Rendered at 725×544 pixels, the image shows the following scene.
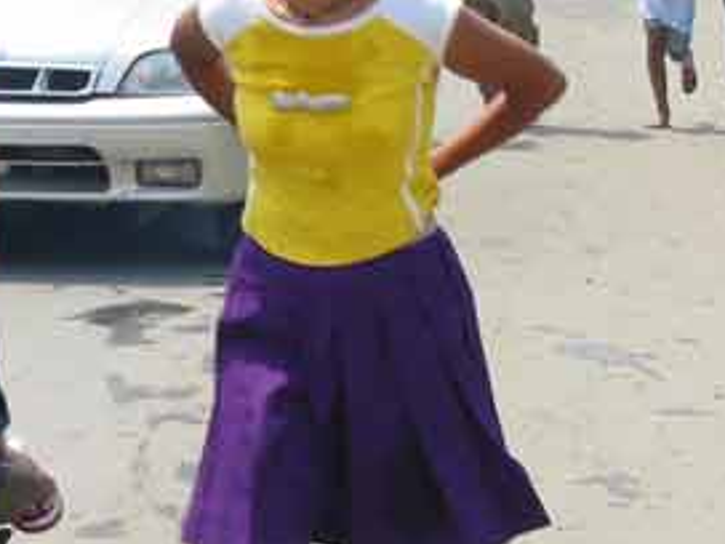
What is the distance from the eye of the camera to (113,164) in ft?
33.5

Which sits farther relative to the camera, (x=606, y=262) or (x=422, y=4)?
(x=606, y=262)

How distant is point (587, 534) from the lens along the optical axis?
23.0 feet

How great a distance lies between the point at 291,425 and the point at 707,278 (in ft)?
19.1

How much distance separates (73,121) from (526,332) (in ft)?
5.90

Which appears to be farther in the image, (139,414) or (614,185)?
(614,185)

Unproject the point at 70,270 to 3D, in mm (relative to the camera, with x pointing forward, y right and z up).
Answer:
(10385, -1025, 4)

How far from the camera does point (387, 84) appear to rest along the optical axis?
488cm

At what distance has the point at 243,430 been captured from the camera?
4874 mm

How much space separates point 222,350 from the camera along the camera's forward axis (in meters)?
4.96

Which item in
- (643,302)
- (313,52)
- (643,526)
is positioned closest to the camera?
(313,52)

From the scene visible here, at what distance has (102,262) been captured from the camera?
1058 centimetres

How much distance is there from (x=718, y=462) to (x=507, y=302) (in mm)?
2251

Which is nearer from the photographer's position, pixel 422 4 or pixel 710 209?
pixel 422 4

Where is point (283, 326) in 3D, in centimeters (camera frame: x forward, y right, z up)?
(490, -13, -9)

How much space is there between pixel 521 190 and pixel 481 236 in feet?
4.09

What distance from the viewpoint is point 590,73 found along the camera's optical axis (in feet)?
58.0

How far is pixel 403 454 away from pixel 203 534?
1.17 ft

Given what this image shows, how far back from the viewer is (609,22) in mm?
21382

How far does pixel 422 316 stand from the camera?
16.1ft

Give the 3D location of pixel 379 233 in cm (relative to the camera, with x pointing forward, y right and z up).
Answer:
(491, 3, 6)

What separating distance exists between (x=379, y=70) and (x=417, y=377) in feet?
1.67

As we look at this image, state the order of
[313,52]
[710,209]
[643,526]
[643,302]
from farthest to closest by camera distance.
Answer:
1. [710,209]
2. [643,302]
3. [643,526]
4. [313,52]
